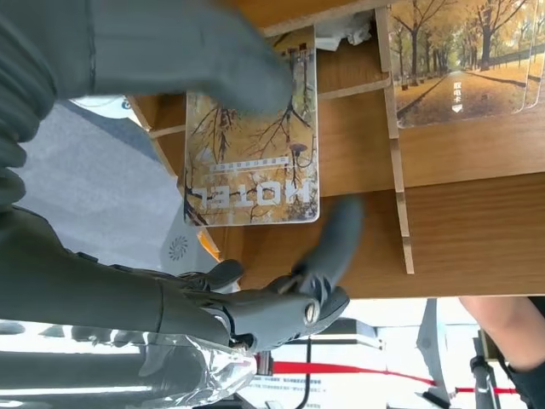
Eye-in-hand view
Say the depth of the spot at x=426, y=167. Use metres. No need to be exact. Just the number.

0.21

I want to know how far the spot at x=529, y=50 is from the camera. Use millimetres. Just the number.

156

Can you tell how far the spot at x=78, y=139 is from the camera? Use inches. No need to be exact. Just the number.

67

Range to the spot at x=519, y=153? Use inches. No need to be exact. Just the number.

8

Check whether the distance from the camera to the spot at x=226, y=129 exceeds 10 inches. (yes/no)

no

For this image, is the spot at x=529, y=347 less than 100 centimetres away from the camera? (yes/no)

yes

